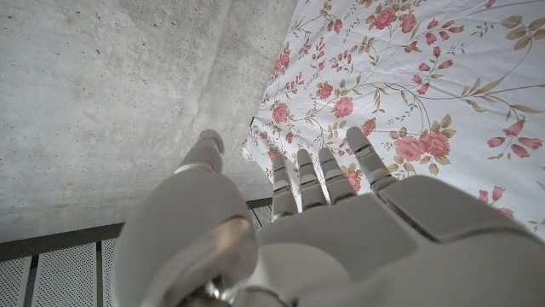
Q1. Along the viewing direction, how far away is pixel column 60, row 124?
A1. ~25.1 inches

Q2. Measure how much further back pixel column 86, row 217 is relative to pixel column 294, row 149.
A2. ~7.2 inches

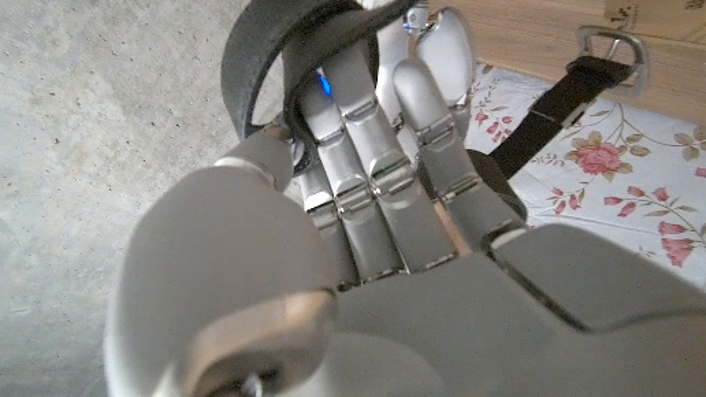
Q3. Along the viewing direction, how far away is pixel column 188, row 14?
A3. ~25.0 inches

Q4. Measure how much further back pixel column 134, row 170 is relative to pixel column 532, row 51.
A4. ~4.0 inches

